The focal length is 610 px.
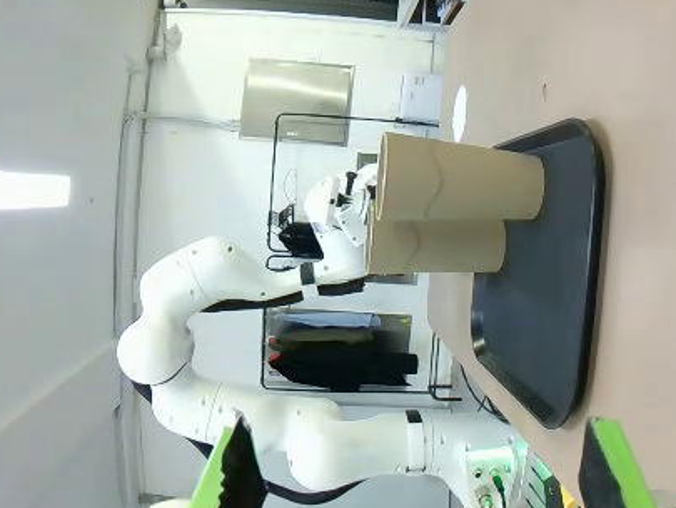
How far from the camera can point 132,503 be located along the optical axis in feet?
13.77

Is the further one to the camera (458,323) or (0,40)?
(0,40)

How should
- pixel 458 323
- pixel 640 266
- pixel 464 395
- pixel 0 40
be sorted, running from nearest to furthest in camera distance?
1. pixel 640 266
2. pixel 458 323
3. pixel 0 40
4. pixel 464 395

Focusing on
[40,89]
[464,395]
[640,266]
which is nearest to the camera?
[640,266]

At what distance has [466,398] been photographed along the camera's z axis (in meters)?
4.03

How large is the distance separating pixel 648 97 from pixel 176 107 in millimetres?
4341

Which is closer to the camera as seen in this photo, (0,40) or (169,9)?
(0,40)

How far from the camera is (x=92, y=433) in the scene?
11.898ft

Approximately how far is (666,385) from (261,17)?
14.746 ft

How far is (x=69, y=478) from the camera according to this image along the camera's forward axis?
128.53 inches

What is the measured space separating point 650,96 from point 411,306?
13.155 ft

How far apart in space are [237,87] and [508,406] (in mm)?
4087

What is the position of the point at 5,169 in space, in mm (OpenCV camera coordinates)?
(-1634, -410, 2649)

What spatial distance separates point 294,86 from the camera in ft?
14.26

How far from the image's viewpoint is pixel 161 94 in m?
4.34

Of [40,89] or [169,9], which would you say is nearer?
[40,89]

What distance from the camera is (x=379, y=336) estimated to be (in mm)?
4311

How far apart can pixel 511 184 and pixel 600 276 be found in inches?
5.92

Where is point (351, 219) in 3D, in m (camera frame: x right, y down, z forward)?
(0.019, -0.051, 0.898)

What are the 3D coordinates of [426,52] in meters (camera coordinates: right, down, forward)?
(0.638, -1.512, 4.341)

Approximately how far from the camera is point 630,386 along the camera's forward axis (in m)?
0.37

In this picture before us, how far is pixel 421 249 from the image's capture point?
0.66 m

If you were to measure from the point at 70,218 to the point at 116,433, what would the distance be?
1615 millimetres
